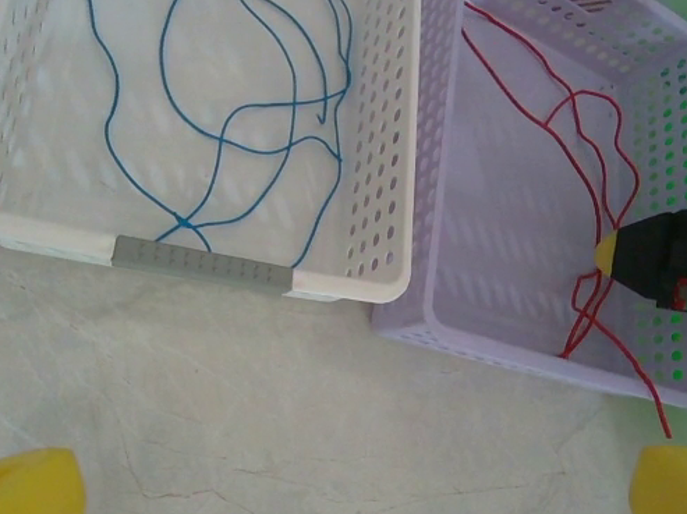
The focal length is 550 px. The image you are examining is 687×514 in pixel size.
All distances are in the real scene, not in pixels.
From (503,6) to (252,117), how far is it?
0.903 ft

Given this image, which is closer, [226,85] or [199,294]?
[199,294]

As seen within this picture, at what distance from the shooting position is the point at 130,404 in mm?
291

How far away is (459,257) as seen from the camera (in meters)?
0.41

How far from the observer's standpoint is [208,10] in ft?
1.20

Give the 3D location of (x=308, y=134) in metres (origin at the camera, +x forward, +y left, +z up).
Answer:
(0.376, 0.024, 0.084)

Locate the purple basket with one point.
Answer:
(541, 353)

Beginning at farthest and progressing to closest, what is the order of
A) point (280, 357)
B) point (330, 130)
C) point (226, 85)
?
point (330, 130) → point (226, 85) → point (280, 357)

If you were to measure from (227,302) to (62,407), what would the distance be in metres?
0.10

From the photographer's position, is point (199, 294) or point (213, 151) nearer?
point (199, 294)

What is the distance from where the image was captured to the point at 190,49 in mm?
354

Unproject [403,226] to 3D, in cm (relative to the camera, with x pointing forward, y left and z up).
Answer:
(29.4, -3.2, 1.6)

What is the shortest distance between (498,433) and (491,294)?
0.10 meters

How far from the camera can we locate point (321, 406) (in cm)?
33.6

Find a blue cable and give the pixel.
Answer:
[250,107]

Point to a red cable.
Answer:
(580, 131)

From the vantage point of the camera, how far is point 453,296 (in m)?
0.40

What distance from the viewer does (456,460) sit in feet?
1.20

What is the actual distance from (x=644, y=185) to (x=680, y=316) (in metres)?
0.13

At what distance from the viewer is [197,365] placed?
31.0 cm
